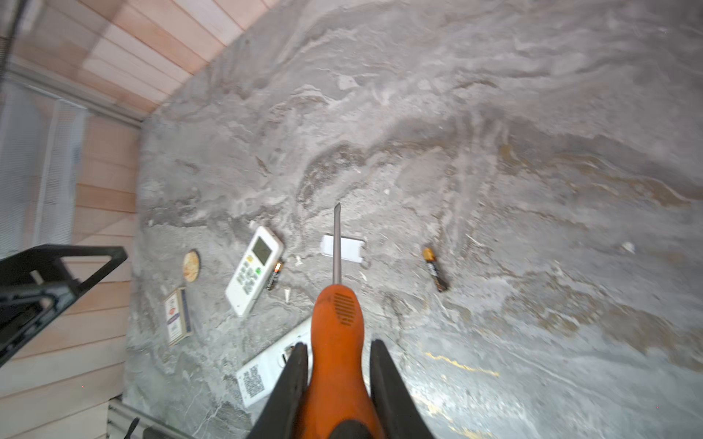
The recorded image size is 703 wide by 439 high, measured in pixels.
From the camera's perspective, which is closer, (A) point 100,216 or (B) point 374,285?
(B) point 374,285

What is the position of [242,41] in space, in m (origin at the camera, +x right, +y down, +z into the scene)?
(-0.186, -0.330, 0.494)

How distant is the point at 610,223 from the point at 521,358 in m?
0.123

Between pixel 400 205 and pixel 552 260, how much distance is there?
140mm

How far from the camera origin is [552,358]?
0.653 ft

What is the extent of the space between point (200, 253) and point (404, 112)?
1.450ft

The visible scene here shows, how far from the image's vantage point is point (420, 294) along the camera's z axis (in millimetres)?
258

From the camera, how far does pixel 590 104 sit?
0.205 meters

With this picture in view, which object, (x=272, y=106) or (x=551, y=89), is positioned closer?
(x=551, y=89)

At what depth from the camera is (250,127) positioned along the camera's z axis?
0.448 metres

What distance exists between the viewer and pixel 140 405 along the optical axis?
21.32 inches

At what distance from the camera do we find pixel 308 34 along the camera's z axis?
0.395 m

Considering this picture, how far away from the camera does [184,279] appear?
1.664 feet

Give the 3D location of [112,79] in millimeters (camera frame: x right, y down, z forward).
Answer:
(-575, -332, 635)

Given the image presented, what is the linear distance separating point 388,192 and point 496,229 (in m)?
0.114

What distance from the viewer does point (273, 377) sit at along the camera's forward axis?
0.325 meters

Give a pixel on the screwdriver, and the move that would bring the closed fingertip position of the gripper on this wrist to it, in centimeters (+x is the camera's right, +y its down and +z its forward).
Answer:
(337,315), offset (0.2, -1.4, 0.1)

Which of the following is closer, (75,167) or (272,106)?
(272,106)
